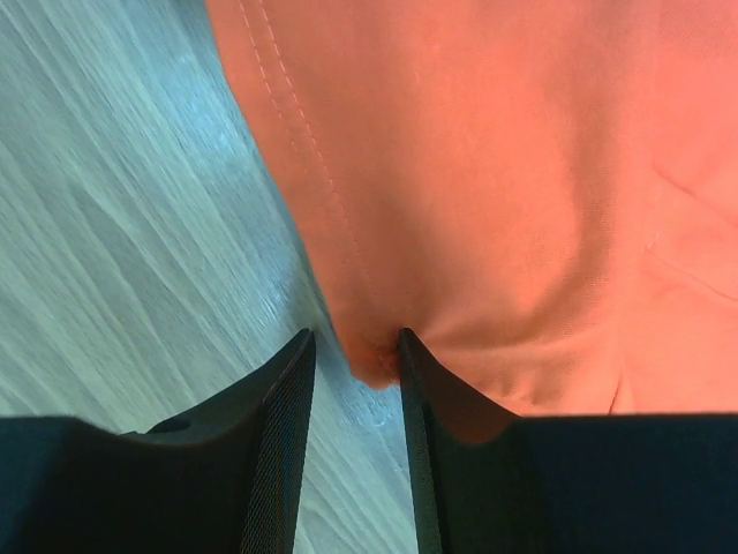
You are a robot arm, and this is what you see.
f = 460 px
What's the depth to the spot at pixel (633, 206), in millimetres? 126 millimetres
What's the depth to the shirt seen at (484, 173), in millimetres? 123 millimetres
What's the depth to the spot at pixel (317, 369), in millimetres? 162 millimetres
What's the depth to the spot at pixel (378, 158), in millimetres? 124 millimetres
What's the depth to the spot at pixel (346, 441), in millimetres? 173 millimetres
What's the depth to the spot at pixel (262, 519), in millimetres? 79 millimetres
